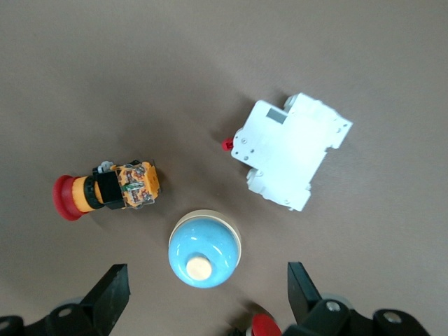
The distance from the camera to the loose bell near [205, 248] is twenty-one centimetres.
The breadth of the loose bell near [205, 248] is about six centimetres.
